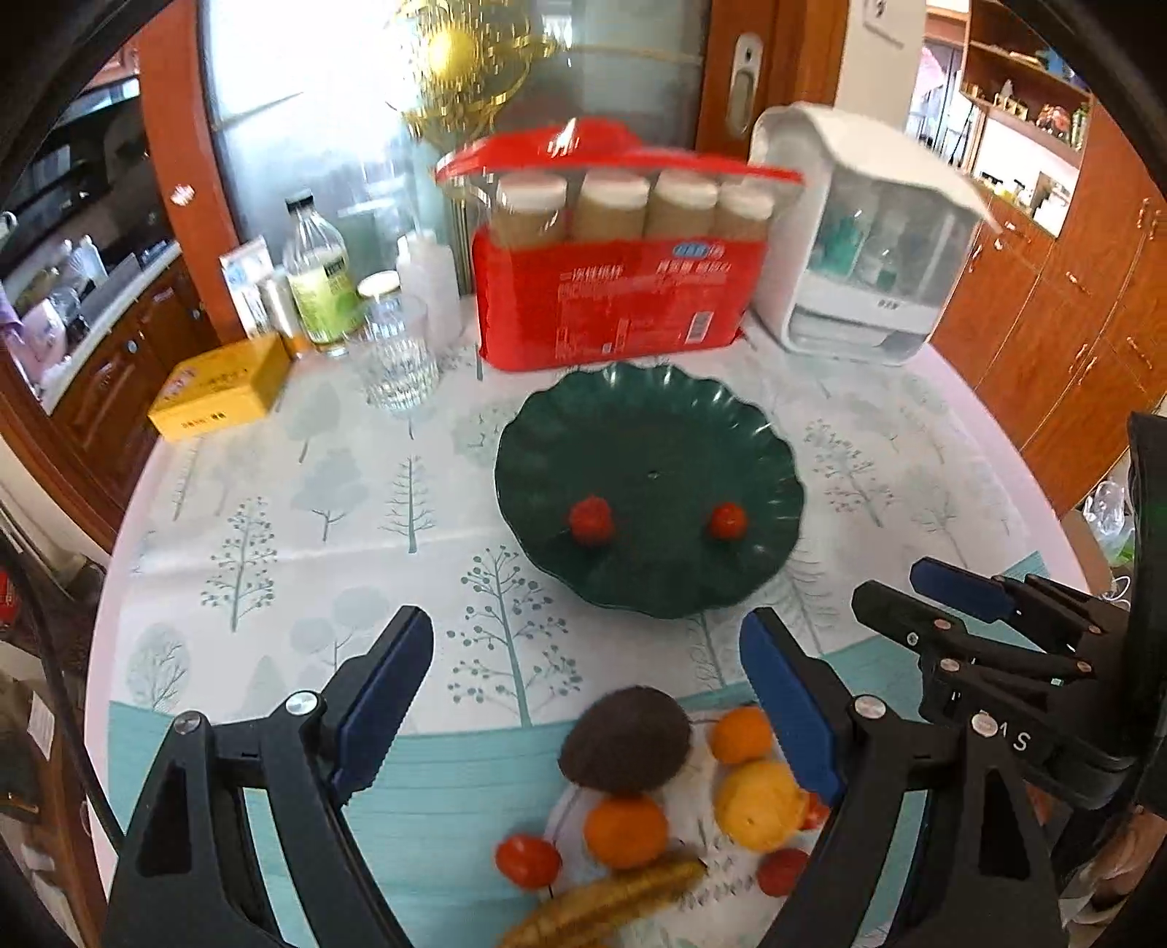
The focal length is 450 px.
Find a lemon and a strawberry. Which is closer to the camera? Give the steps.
Lemon: at (758, 806), depth ≈ 17.8 cm
Strawberry: at (591, 520), depth ≈ 29.6 cm
Comparison: 17.8 < 29.6
Closer to the camera: lemon
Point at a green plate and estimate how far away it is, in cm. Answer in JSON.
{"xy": [648, 437], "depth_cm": 37.7}
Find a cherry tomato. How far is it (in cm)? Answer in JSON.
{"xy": [727, 522], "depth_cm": 30.7}
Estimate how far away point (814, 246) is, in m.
0.36
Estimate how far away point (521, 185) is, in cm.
27.6
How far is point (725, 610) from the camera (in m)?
0.29
